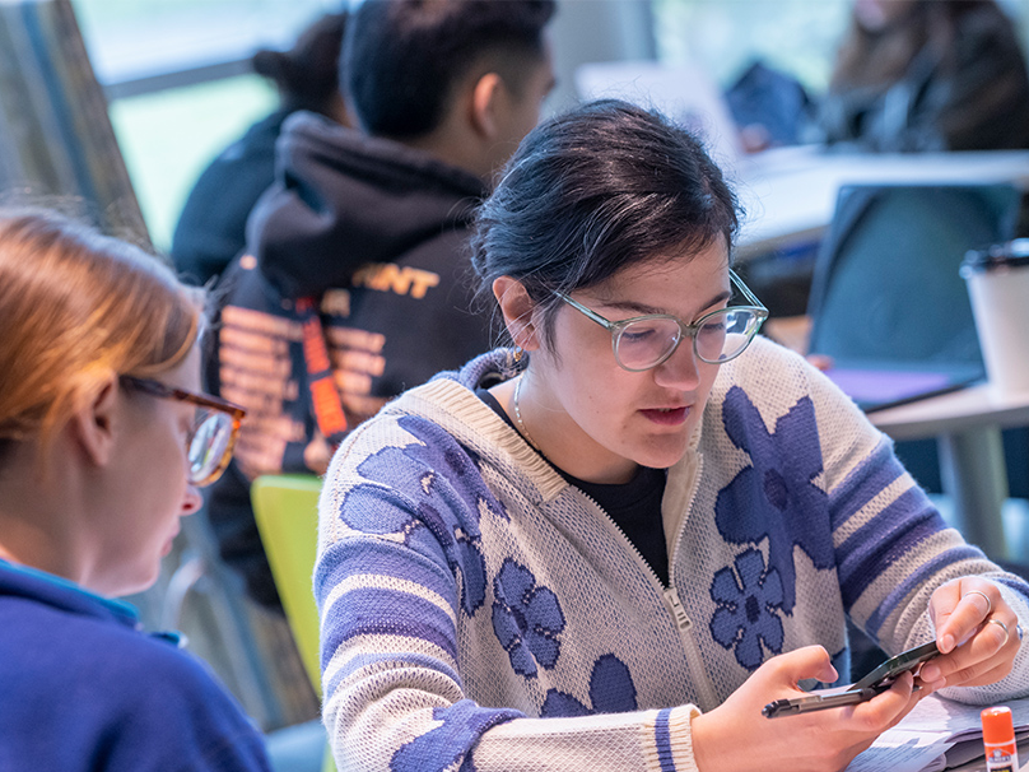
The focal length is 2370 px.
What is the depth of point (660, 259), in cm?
166.3
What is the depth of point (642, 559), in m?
1.770
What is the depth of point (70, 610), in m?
1.243
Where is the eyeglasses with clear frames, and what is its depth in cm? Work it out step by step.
Location: (669, 331)
Edge pixels: (554, 296), (760, 326)
Apparent span = √((760 − 554)² + (326 − 296)²) = 208 px
Actual span ≈ 14.8 cm
Depth = focal length × actual span ÷ apparent span = 2370 × 14.8 ÷ 208 = 168.6 cm
